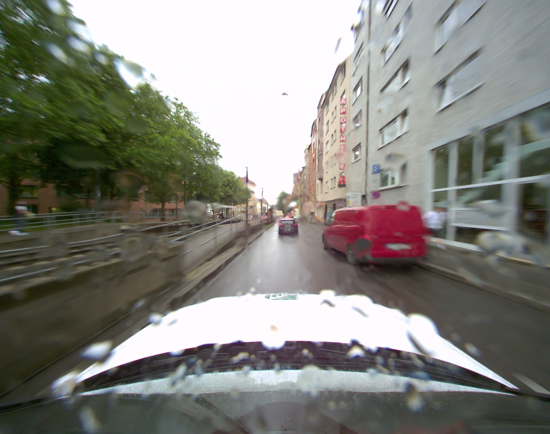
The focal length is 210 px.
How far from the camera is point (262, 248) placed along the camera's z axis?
9.81 meters

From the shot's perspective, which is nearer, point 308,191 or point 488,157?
point 488,157

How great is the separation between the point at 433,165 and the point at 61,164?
27.0 metres

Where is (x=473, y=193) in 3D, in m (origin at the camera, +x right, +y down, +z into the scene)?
(7.01, -0.78, 7.40)

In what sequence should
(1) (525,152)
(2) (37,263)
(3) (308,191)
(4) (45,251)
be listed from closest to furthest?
1. (1) (525,152)
2. (2) (37,263)
3. (4) (45,251)
4. (3) (308,191)

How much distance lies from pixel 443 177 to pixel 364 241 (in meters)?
6.87

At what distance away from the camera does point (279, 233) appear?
16.9 meters

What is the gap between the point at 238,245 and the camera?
31.0 feet

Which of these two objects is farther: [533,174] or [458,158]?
[458,158]

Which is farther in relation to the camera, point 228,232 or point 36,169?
point 36,169

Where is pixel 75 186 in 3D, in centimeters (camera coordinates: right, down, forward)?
(-1846, -264, 1866)

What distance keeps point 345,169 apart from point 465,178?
11879 millimetres

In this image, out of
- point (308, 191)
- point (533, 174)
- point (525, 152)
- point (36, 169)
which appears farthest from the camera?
point (308, 191)

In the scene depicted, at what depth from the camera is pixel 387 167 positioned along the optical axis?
13039 millimetres

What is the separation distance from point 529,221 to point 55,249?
19.6m

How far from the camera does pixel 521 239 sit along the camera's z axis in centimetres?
822

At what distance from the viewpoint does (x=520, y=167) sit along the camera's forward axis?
20.6 feet

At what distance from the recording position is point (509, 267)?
4.85 meters

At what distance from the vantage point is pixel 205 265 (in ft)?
18.4

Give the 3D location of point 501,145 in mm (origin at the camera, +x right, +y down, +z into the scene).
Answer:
(9917, -3115, 9177)

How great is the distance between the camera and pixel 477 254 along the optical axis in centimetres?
666

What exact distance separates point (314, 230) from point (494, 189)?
53.1 ft

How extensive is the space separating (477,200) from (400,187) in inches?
156
